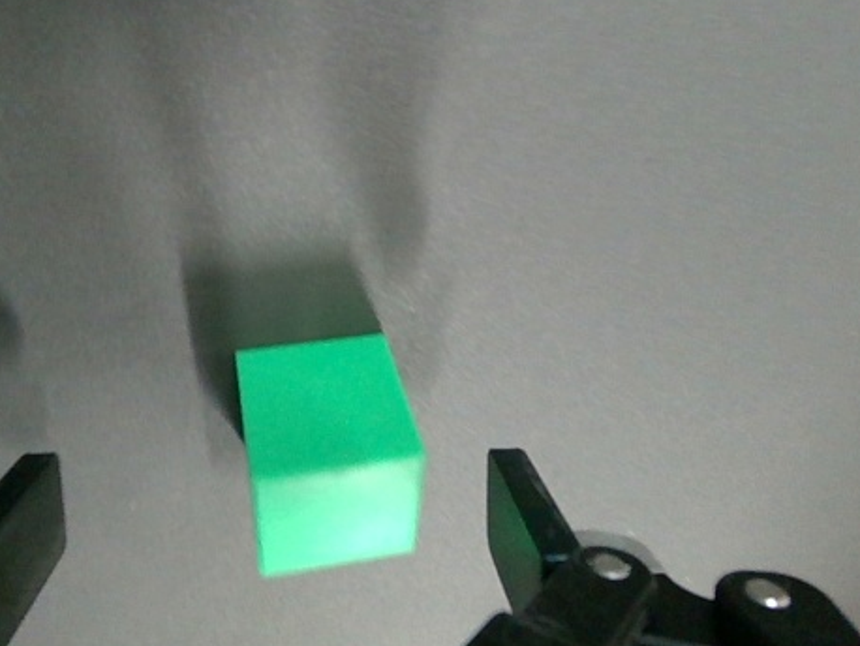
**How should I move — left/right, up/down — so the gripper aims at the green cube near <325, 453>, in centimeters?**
Right 1.1 centimetres and up 1.9 centimetres

